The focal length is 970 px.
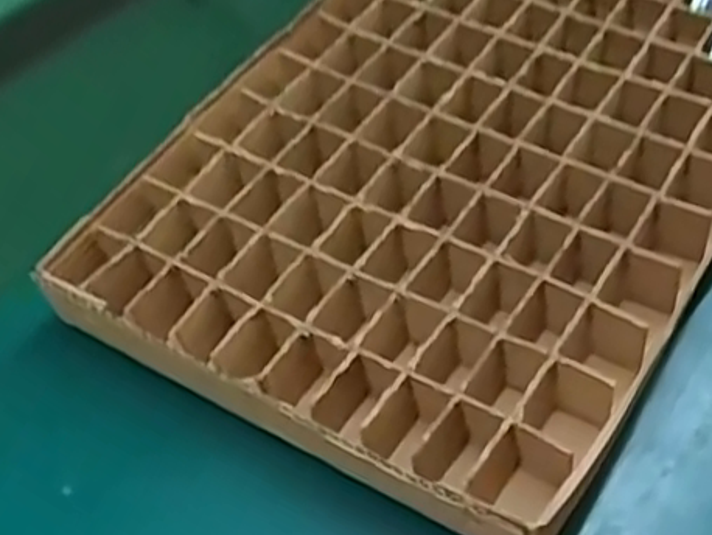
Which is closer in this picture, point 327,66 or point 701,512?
point 701,512

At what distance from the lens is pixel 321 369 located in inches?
18.87

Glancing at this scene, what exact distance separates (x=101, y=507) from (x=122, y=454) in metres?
0.028

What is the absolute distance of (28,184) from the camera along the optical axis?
80.8 centimetres

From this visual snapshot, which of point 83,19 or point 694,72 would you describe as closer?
point 694,72

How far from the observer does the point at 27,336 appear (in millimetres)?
522

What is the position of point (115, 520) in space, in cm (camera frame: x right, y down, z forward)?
(-12.0, 12.7, 48.9)

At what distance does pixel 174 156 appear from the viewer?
55.5cm

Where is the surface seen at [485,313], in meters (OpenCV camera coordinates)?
(0.068, 0.024, 0.501)

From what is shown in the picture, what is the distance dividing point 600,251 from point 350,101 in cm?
17.6

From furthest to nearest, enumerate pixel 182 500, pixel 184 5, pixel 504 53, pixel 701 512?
pixel 184 5 → pixel 504 53 → pixel 182 500 → pixel 701 512

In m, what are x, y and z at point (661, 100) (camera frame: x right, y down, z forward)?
(0.177, -0.097, 0.556)

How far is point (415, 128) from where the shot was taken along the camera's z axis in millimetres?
567

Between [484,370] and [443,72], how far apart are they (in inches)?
8.13

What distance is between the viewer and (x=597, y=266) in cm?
50.1

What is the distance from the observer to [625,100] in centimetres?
57.3

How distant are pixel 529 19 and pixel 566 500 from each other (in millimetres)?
339

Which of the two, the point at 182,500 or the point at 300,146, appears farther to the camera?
the point at 300,146

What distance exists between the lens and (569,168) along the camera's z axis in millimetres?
522

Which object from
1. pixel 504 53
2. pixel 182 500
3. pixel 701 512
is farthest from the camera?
pixel 504 53

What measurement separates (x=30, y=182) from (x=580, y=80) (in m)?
0.461

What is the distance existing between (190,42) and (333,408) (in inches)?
15.97

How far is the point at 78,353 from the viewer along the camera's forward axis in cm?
51.1
